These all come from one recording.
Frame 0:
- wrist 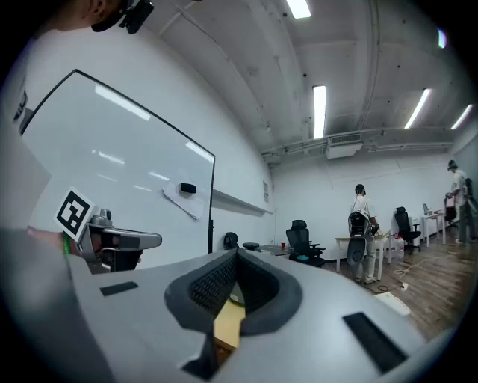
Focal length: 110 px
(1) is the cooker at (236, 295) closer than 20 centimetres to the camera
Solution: Nope
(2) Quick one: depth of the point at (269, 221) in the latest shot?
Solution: Around 292.5 centimetres
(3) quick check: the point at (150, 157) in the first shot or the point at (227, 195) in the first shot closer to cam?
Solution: The point at (150, 157) in the first shot
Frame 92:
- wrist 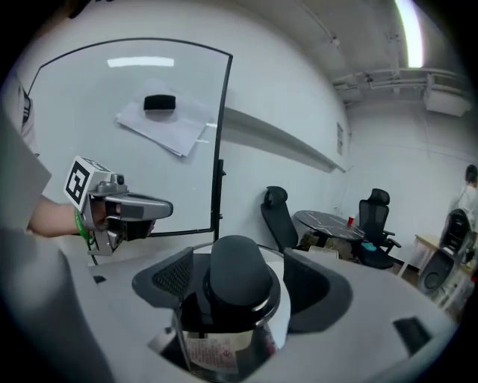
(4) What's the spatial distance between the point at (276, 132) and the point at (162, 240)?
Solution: Around 101.8 centimetres
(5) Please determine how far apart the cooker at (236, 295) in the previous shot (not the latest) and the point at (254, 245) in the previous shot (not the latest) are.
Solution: Around 25.2 centimetres
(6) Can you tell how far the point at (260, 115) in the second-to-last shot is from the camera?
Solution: Around 192.9 centimetres
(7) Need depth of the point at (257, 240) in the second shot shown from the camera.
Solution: Around 110.5 centimetres
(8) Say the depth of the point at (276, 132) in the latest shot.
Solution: Around 80.8 centimetres
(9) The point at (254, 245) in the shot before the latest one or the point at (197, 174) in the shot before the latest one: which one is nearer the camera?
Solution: The point at (254, 245) in the shot before the latest one
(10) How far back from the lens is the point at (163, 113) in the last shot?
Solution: Around 30.0 centimetres
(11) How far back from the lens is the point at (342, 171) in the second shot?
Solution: Around 179.7 centimetres
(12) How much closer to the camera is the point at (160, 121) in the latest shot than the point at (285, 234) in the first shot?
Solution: 260.3 centimetres
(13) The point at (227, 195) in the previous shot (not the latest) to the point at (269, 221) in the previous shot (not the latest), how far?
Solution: Around 194.7 centimetres
